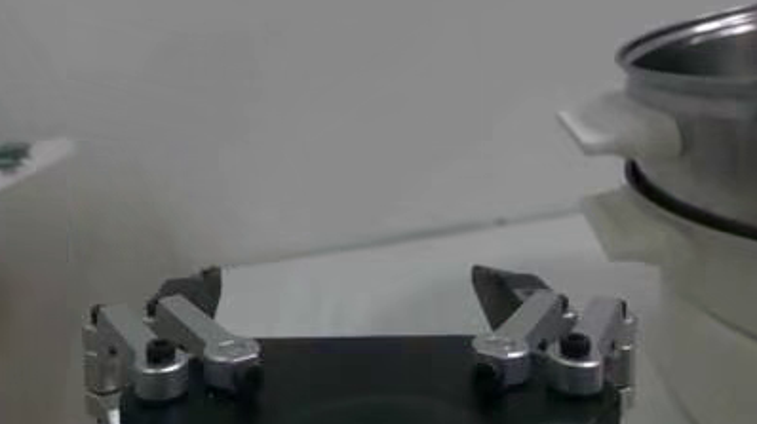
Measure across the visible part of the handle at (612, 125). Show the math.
Physical size ≈ 6.0 cm
Opposite edges: (563, 125), (676, 125)
Size in pixels = 676 − 563 = 113 px
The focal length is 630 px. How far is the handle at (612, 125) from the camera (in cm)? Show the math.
Distance from the camera = focal length × physical size ÷ size in pixels = 630 × 6.0 ÷ 113 = 33.5 cm
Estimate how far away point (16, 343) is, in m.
0.851
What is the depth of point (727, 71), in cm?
43.1
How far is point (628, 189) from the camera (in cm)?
36.3
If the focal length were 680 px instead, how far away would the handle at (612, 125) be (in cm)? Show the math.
Distance from the camera = focal length × physical size ÷ size in pixels = 680 × 6.0 ÷ 113 = 36.1 cm
